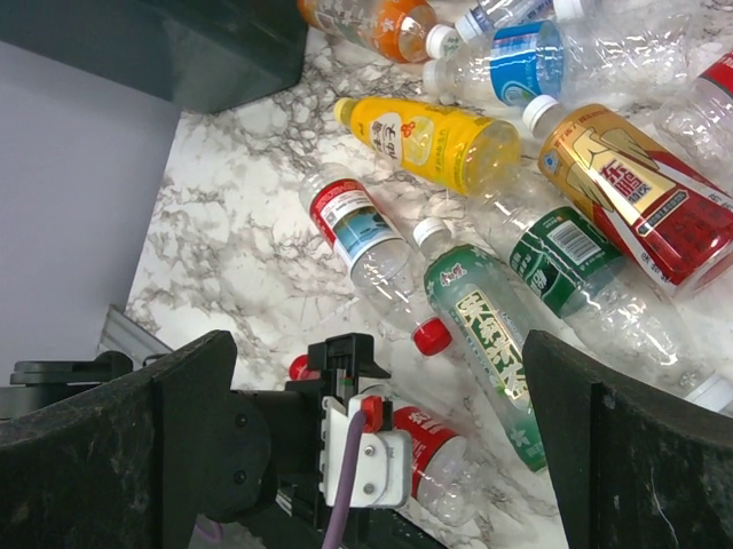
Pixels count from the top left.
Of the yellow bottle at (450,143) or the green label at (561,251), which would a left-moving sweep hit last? the yellow bottle
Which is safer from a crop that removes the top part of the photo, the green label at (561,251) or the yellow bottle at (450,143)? the green label
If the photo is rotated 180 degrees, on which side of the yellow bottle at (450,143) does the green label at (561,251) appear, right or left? left
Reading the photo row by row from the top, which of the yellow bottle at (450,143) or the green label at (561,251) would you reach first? the yellow bottle
